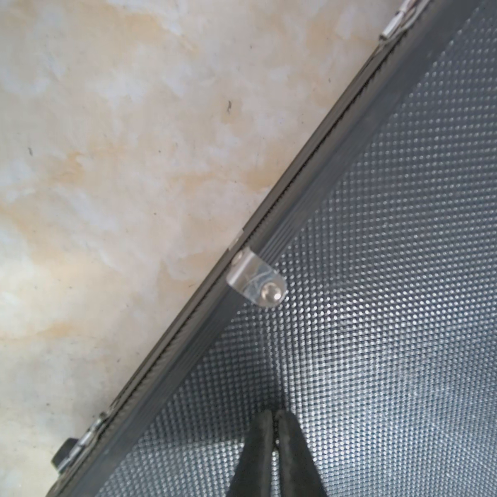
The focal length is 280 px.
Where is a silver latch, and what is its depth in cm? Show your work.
Location: (251, 276)
Endpoints: (232, 260), (281, 301)
Apparent size = sqrt((281 - 232)^2 + (301 - 260)^2) = 64 px
True size: about 1.8 cm
Distance = focal length * true size / apparent size = 280 * 1.8 / 64 = 7.9 cm
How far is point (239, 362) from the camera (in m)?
0.08
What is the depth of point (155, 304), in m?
0.14
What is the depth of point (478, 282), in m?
0.09
